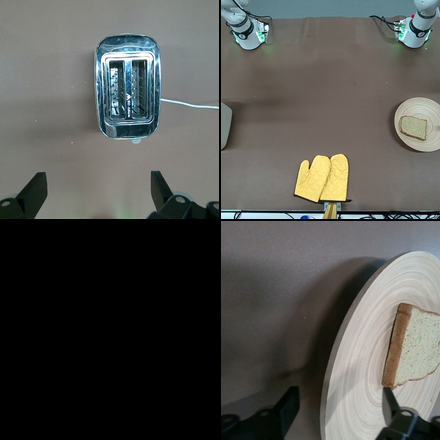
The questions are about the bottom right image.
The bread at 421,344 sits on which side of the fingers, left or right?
Right

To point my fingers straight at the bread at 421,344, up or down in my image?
Up

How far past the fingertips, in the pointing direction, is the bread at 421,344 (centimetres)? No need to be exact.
11 cm

